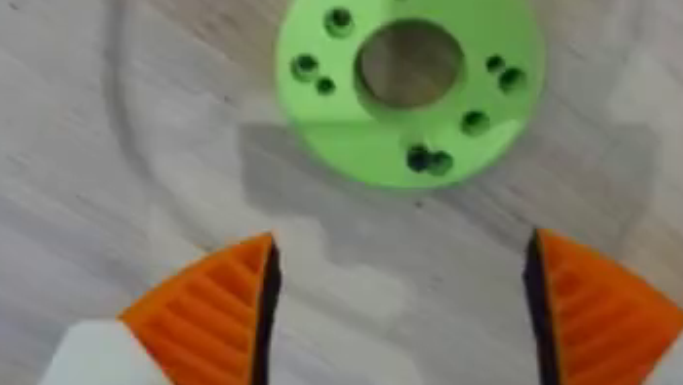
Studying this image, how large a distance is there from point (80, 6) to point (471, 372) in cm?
21.7

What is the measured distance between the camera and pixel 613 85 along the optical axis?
0.26 meters

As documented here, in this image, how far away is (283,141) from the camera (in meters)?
0.27

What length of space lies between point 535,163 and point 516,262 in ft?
0.15

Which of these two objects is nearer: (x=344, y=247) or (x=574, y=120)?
(x=574, y=120)

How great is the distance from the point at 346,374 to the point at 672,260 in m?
0.15

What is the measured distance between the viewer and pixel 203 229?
291 mm

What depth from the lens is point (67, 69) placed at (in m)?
0.26

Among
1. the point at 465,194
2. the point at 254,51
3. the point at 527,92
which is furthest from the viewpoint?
the point at 465,194

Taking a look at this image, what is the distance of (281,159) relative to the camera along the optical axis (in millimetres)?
276

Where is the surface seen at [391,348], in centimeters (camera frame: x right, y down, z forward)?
(2.2, 7.0, 31.5)

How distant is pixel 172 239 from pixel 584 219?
16.7 centimetres

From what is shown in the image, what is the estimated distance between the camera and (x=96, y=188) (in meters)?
0.28

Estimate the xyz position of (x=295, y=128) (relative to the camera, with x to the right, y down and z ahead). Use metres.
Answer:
(-0.015, -0.022, 0.249)

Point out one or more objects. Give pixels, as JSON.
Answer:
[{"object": "ring", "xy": [410, 61]}]

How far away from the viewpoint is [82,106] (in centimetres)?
27.0

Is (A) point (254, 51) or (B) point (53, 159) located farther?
(B) point (53, 159)

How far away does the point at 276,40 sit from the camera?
0.838 ft
